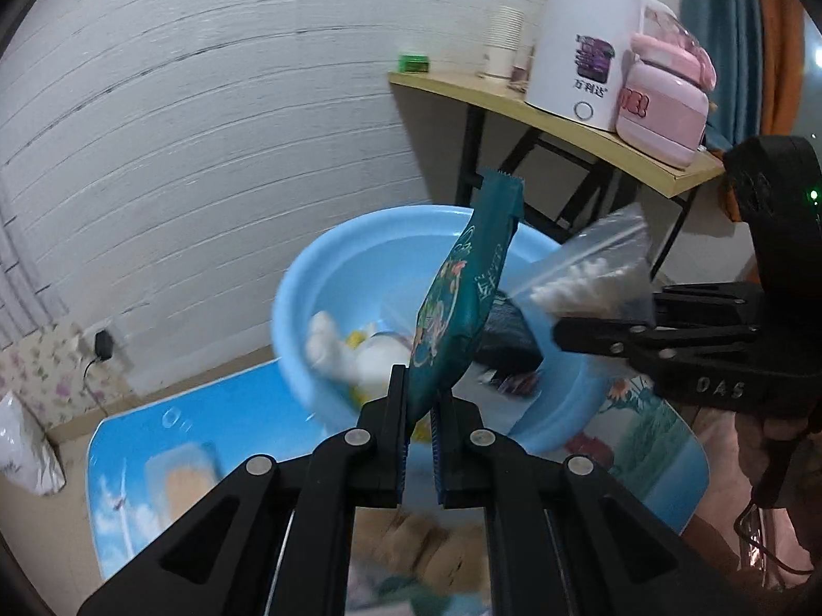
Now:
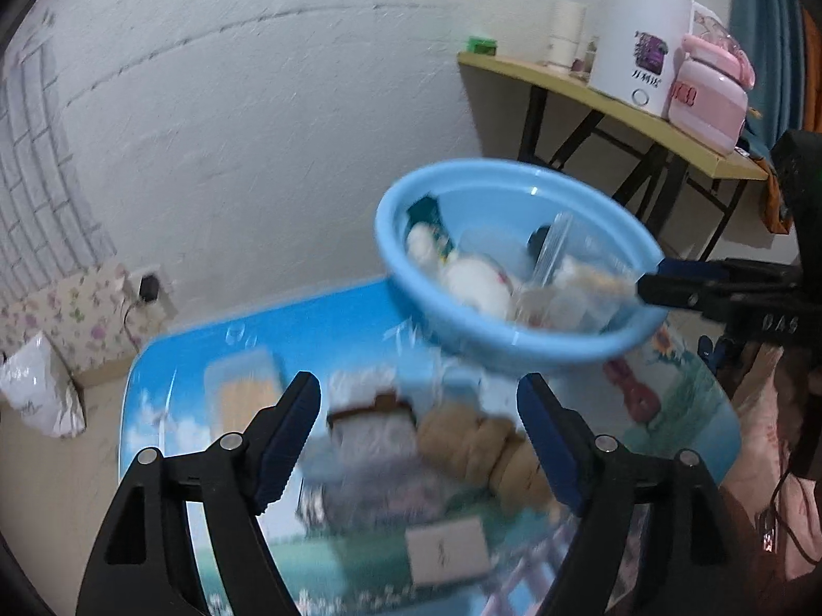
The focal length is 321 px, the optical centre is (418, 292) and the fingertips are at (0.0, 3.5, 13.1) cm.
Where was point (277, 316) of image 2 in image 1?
[210, 393]
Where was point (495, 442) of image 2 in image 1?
[414, 543]
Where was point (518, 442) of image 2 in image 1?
[439, 539]
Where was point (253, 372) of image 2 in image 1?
[188, 464]
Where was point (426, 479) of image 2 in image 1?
[358, 567]
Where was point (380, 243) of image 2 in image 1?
[275, 344]
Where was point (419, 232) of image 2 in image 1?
[318, 325]
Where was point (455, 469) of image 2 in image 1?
[380, 563]
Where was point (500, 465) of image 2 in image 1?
[422, 560]
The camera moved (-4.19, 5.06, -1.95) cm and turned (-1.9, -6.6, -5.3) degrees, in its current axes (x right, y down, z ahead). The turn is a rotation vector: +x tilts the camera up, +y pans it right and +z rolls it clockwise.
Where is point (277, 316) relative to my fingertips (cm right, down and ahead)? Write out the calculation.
Same point in image 1: (210, 393)
Lens distortion: too large to triangulate
Depth by eye ≈ 28.6 cm
Right of the camera ≈ -13.5 cm
Down from the camera ≈ 2.2 cm
Offset = (right, down, depth) - fingertips = (-13.5, 2.2, 28.6) - (0.0, 3.5, 13.1) = (-13.5, -1.3, 15.5) cm
Is that point where the fingertips would close? no
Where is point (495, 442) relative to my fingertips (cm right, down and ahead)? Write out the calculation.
Same point in image 1: (414, 543)
Lens distortion: too large to triangulate
Depth by eye ≈ 16.2 cm
Right of the camera ≈ 4.3 cm
Down from the camera ≈ 8.4 cm
Offset = (right, down, depth) - fingertips = (4.3, 8.4, 16.2) - (0.0, 3.5, 13.1) = (4.3, 4.9, 3.1) cm
Is that point where the fingertips would close? no
